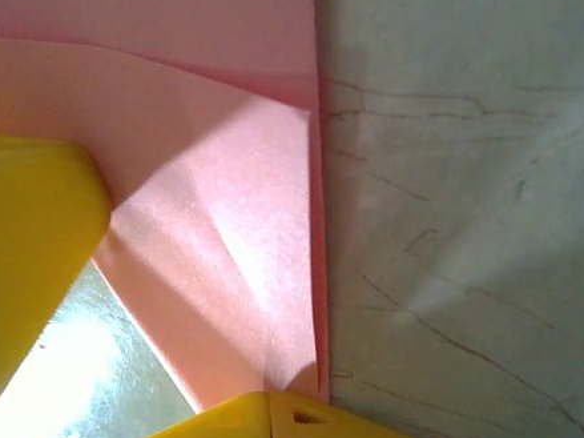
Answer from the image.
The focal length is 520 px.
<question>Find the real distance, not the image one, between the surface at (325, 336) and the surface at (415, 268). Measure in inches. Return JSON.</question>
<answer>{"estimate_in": 0.8}</answer>
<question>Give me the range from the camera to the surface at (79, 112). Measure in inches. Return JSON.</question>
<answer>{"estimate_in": 3.3}</answer>
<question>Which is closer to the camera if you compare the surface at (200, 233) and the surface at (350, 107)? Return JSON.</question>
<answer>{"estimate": "surface at (350, 107)"}</answer>
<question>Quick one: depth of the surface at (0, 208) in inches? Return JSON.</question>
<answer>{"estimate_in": 2.8}</answer>
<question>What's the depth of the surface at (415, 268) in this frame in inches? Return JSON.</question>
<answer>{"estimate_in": 2.6}</answer>
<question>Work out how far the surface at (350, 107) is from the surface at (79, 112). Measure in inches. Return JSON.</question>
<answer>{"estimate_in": 1.9}</answer>
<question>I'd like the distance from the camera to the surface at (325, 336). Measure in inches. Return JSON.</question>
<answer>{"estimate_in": 3.1}</answer>
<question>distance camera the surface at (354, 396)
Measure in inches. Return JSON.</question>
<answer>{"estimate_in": 3.2}</answer>
